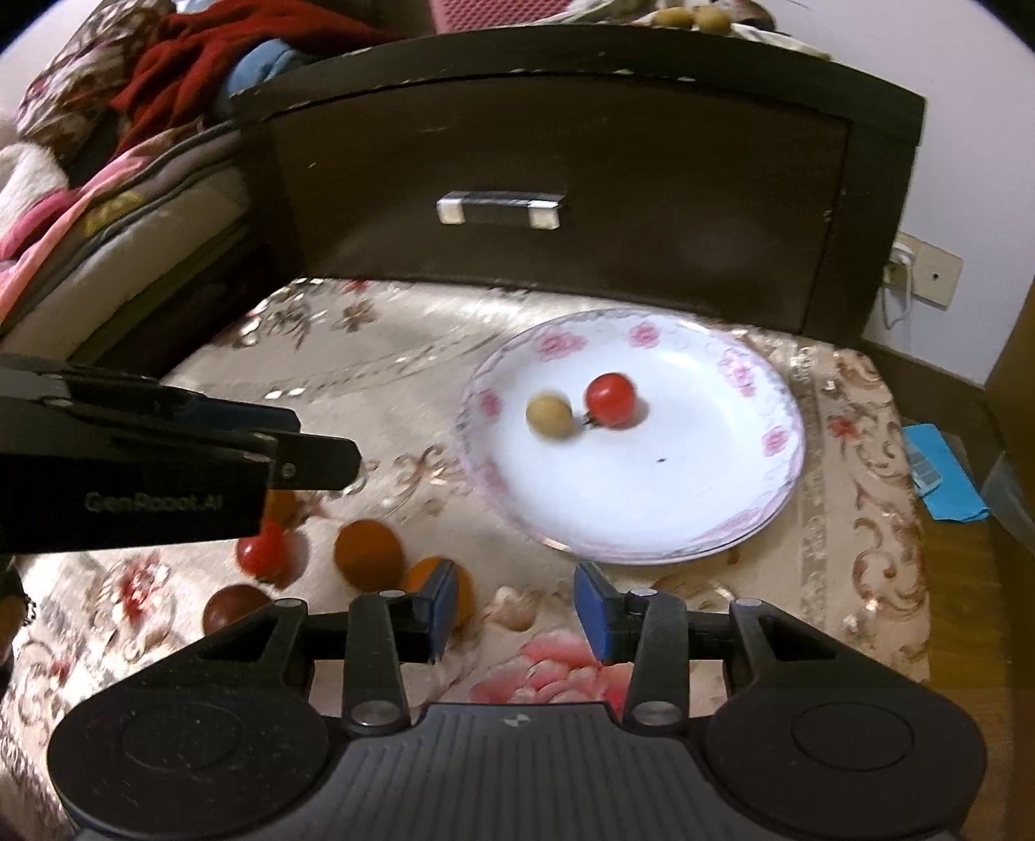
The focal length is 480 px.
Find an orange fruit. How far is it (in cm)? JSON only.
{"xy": [367, 552], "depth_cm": 21.0}
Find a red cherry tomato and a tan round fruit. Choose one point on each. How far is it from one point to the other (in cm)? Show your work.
Red cherry tomato: pixel (610, 400), depth ≈ 25.2 cm
Tan round fruit: pixel (548, 416), depth ≈ 25.7 cm
Offset across the image ≈ 3.4 cm
Depth offset = 25.7 − 25.2 = 0.5 cm
Distance = √(offset across the image² + depth offset²) = √(3.4² + 0.5²) = 3.4 cm
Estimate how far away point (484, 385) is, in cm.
26.8
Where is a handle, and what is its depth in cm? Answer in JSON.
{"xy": [498, 209], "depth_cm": 30.0}
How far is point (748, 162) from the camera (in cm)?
22.7
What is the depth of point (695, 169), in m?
0.245
